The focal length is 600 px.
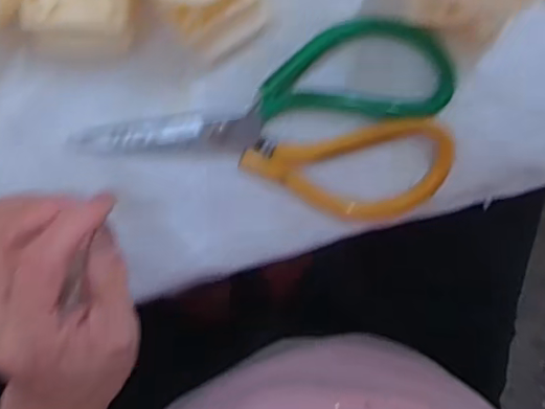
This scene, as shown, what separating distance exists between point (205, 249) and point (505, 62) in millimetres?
188

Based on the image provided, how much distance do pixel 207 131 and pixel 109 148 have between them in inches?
2.00

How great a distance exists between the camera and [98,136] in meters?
0.306

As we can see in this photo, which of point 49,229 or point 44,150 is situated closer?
point 49,229

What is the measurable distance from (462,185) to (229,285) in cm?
24.4

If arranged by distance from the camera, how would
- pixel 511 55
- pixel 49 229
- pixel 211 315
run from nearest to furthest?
pixel 49 229, pixel 511 55, pixel 211 315

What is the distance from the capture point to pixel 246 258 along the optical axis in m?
0.334

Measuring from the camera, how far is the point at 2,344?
25.4 centimetres

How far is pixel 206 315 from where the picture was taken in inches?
19.88

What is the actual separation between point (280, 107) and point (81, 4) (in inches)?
4.25

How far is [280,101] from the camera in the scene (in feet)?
0.982

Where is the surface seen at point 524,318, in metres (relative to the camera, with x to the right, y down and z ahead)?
(0.473, 0.210, 1.140)

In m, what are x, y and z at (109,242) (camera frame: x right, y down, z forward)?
(-0.073, 0.016, 0.275)

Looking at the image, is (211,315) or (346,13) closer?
(346,13)

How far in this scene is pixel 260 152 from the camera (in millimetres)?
310

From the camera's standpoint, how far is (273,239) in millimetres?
331

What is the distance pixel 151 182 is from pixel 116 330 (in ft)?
0.251

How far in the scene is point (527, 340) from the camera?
1147 millimetres

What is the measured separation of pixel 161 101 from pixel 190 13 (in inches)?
2.50

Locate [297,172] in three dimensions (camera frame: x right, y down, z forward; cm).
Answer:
(1.3, -1.8, 31.9)

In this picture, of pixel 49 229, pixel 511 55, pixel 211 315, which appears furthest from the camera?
pixel 211 315

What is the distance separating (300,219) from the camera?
328 millimetres
